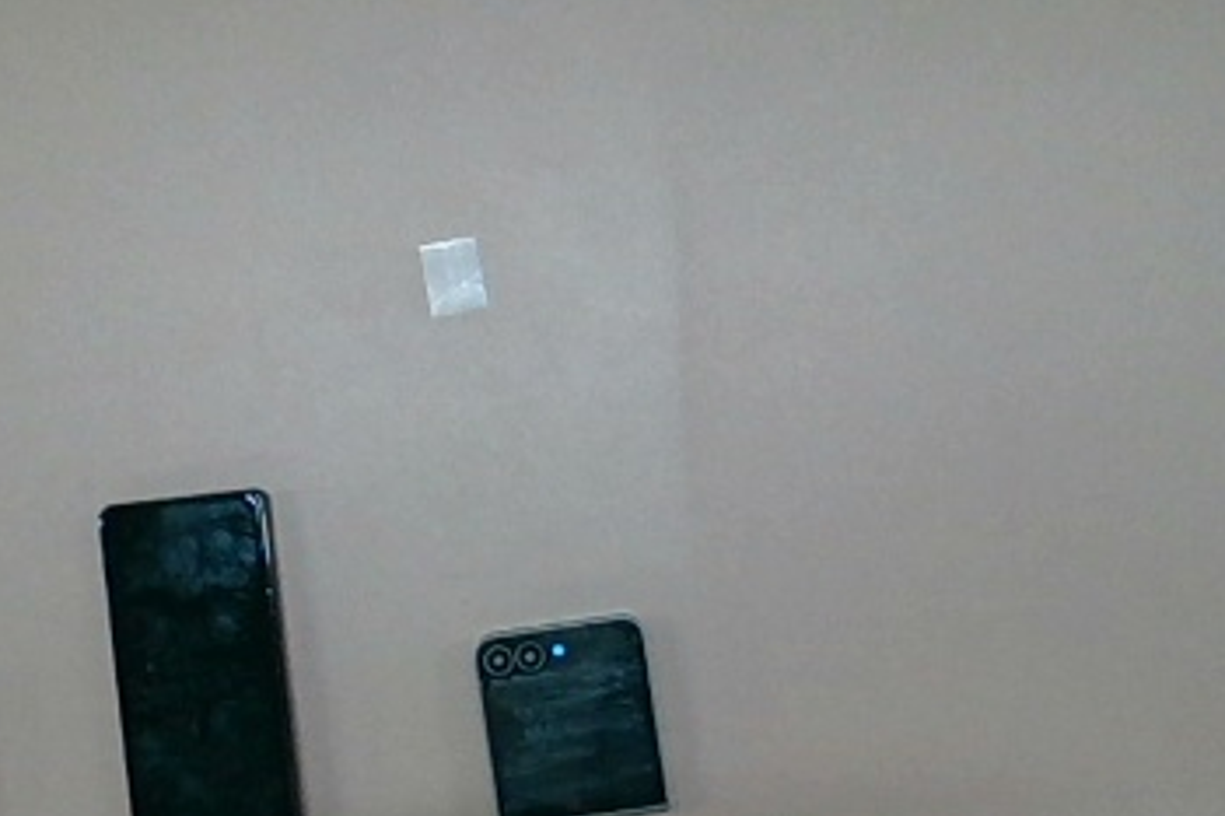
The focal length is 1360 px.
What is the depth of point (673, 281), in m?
0.561
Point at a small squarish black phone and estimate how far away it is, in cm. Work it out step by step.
Pixel: (565, 684)
Edges: (486, 735), (653, 710)
Apparent size = √((653 - 486)² + (735 - 710)²) = 169 px
Real size ≈ 7.0 cm
Distance = focal length · real size / apparent size = 1360 · 7.0 / 169 = 56.3 cm
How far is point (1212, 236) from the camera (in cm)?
55.2
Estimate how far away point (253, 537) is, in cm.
56.7
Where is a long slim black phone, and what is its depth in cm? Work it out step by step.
Pixel: (190, 579)
Edges: (116, 691), (286, 672)
Apparent size = √((286 - 116)² + (691 - 672)²) = 171 px
Real size ≈ 7.4 cm
Distance = focal length · real size / apparent size = 1360 · 7.4 / 171 = 58.9 cm
